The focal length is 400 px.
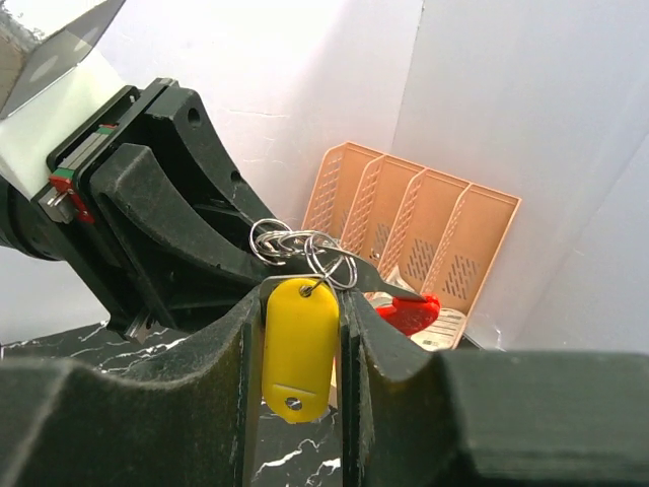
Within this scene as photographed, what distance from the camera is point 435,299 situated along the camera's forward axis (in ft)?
0.583

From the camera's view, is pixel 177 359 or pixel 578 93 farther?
pixel 578 93

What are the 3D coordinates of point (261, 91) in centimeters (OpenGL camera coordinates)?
(-10.3, 25.0, -64.0)

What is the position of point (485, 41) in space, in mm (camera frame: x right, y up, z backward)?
(265, 341, -654)

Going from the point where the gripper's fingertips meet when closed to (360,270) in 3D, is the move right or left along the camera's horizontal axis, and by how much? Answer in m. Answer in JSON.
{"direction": "right", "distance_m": 0.022}

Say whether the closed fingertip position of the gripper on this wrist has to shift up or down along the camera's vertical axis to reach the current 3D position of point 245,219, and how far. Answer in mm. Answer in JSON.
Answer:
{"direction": "up", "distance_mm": 29}

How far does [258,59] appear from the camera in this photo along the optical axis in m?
0.611

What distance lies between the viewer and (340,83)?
711 mm

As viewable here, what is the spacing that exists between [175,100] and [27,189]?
0.059 metres

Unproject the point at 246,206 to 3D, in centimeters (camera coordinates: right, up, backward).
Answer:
(-3.5, 1.8, -17.7)

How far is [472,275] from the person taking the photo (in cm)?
72.3

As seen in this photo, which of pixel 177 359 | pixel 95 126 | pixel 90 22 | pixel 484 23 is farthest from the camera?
pixel 484 23

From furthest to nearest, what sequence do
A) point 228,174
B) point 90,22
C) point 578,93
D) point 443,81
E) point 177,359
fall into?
point 443,81 > point 578,93 > point 228,174 > point 90,22 > point 177,359

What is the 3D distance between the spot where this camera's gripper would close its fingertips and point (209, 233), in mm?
45

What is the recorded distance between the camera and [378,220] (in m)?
0.778

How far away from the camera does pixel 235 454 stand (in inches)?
3.00

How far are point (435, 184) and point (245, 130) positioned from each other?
13.14 inches

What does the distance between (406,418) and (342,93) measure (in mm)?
739

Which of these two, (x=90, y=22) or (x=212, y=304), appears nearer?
(x=90, y=22)

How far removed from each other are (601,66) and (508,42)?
14.8 centimetres

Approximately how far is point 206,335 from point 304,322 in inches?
1.34

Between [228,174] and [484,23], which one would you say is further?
[484,23]

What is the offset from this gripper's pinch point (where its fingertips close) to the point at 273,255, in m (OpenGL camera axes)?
(-0.014, 0.013, -0.023)

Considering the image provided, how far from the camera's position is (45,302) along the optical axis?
2.053ft

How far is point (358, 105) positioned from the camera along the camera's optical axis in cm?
75.6

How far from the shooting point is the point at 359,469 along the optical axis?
0.079 meters

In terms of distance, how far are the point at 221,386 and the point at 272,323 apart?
53 mm
